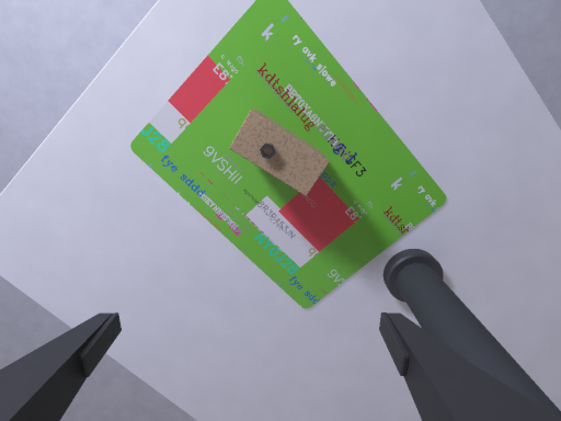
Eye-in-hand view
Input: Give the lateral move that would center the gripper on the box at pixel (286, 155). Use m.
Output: It comes to 0.021m right.
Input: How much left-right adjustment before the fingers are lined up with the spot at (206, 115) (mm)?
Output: 90mm left, approximately.
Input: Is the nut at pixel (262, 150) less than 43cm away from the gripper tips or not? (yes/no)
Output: Yes.
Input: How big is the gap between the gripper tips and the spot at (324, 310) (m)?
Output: That's about 0.449m.
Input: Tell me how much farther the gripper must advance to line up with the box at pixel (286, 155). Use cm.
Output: Estimated 27.2cm.
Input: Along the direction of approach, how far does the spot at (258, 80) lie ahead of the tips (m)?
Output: Roughly 0.354m ahead of the tips.
